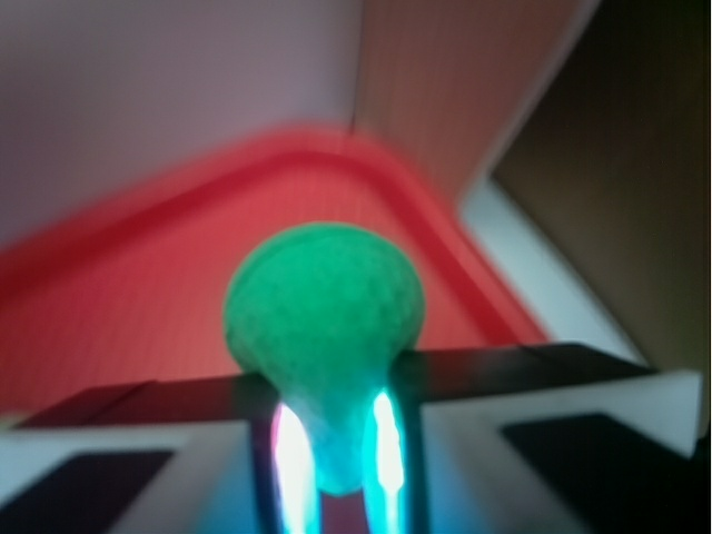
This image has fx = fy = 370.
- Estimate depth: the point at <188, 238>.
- It's 16.0 cm away.
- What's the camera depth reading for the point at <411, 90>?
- 14.5 cm, roughly.
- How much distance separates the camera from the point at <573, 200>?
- The point at <573, 200> sits about 15.5 cm away.
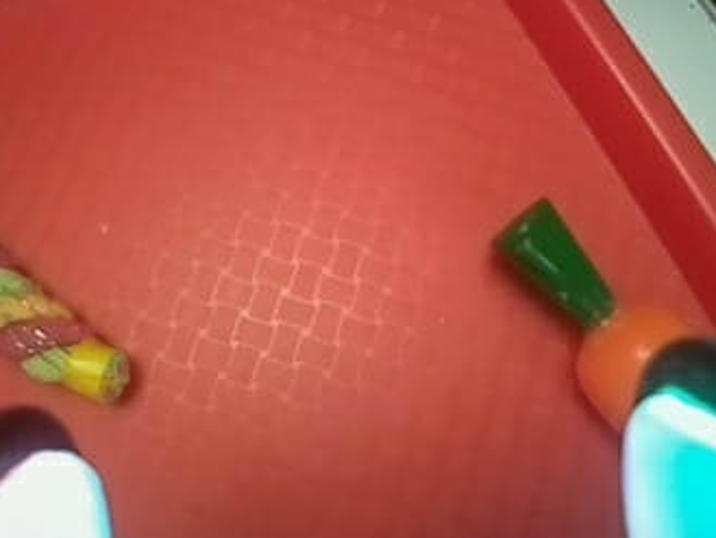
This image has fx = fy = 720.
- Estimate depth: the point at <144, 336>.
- It's 18.5 cm away.
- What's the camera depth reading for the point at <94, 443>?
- 18.1 cm, roughly.
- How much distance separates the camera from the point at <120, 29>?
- The point at <120, 29> sits about 20.0 cm away.
